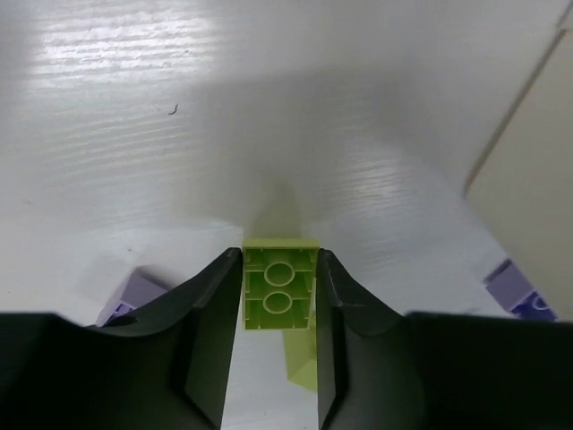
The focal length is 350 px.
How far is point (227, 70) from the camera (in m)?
0.13
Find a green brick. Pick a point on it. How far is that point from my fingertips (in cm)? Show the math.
Where the fingertips would meet: pixel (272, 257), depth ≈ 14.9 cm
Green brick: pixel (279, 266), depth ≈ 15.0 cm
Ahead = object depth - fingertip depth = 15.0 - 14.9 = 0.1 cm
Right of the fingertips ≈ 0.3 cm
Down from the fingertips ≈ 0.4 cm
Distance = sqrt(ahead^2 + right^2 + down^2) = sqrt(0.1^2 + 0.3^2 + 0.4^2) = 0.5 cm
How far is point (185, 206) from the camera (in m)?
0.15
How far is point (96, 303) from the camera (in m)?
0.18
